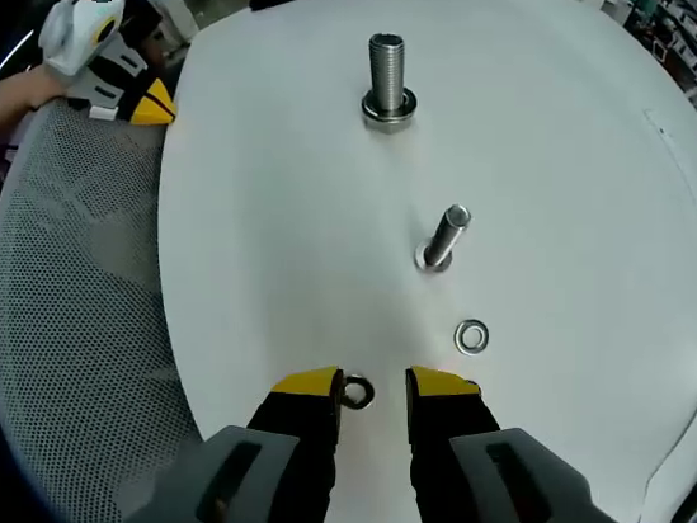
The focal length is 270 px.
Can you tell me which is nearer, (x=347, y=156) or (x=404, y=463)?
(x=404, y=463)

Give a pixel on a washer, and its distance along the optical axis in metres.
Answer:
(354, 394), 0.129 metres

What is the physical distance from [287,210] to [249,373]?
0.101 m

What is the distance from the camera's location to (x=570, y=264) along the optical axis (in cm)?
12.9

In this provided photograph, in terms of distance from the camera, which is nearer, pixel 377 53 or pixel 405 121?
pixel 377 53

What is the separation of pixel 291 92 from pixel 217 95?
3.47 inches

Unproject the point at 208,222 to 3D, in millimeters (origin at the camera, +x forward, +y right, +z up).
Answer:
(167, -97, 26)

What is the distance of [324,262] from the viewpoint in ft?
0.490

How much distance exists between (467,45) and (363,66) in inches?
4.86

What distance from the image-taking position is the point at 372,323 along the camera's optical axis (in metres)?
0.138

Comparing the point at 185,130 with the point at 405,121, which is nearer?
the point at 405,121

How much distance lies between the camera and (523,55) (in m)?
0.183

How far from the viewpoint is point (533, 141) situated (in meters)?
0.153

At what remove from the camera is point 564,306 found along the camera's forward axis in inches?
4.87

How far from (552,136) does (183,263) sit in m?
0.300

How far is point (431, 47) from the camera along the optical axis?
0.630 ft

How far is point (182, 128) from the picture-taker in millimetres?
204

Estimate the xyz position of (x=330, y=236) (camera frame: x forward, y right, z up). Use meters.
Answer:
(0.153, -0.010, 0.014)
